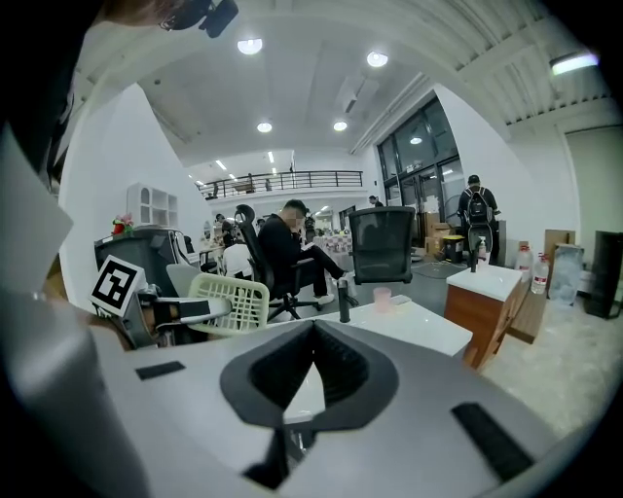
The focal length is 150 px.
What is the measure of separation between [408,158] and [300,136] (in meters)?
4.176

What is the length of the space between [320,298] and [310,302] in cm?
17.0

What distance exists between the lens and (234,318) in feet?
0.632

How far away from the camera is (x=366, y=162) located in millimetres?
5581

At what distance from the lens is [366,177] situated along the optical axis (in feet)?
19.062

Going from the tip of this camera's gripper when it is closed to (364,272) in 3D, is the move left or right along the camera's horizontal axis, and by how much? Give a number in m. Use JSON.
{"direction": "right", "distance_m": 0.405}

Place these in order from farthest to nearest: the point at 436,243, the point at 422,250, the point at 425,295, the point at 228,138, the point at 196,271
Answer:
the point at 228,138 > the point at 422,250 > the point at 436,243 > the point at 425,295 > the point at 196,271

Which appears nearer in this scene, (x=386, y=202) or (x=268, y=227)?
(x=268, y=227)

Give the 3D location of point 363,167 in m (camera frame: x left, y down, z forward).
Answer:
(-2.109, -3.606, 5.824)

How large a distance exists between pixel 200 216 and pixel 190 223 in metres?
0.688

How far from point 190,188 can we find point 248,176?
3.207 meters

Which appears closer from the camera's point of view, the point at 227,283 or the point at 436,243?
the point at 227,283

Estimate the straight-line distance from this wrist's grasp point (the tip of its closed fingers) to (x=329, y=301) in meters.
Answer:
1.681

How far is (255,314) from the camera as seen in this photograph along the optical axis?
0.213 m

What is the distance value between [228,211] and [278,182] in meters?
2.415

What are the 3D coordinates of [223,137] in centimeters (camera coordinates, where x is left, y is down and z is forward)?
(353.2, -429.1, 426.9)

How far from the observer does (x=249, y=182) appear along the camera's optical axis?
5572 millimetres

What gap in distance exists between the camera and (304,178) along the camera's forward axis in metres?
5.894

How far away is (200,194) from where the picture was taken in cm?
331.3

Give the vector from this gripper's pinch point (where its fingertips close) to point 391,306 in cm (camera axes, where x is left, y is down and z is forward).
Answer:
(-34.9, 20.6, 48.8)

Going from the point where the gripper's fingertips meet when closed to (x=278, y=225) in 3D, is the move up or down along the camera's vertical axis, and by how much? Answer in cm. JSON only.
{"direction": "up", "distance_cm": 24.2}

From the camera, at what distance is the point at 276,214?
1220 millimetres

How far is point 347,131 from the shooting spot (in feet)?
16.266

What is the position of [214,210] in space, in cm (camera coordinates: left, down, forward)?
(411.6, -158.7, 520.1)

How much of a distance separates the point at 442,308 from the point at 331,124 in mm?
6415

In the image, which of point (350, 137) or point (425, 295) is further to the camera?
point (350, 137)

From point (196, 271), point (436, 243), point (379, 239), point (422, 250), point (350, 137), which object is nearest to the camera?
point (196, 271)
